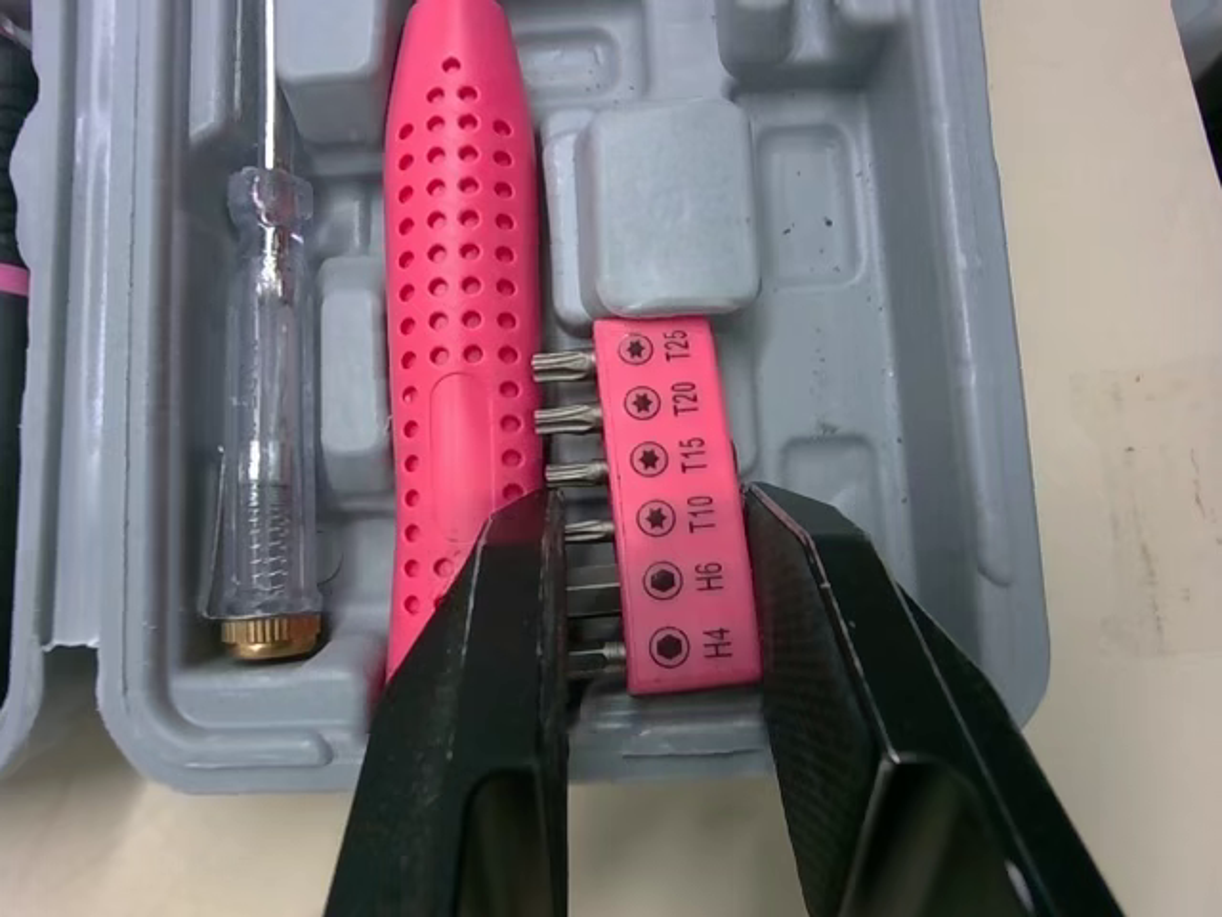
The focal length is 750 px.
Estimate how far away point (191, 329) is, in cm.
10.2
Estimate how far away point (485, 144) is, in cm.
10.2
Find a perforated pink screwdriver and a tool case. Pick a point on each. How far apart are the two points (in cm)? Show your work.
Perforated pink screwdriver: pixel (461, 142), depth ≈ 10.1 cm
Tool case: pixel (871, 377), depth ≈ 11.2 cm
Gap in the image plane ≈ 6.7 cm
Depth gap = 11.2 − 10.1 = 1.1 cm
Straight-line distance = √(gap in the image plane² + depth gap²) = √(6.7² + 1.1²) = 6.8 cm
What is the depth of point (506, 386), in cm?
10.2
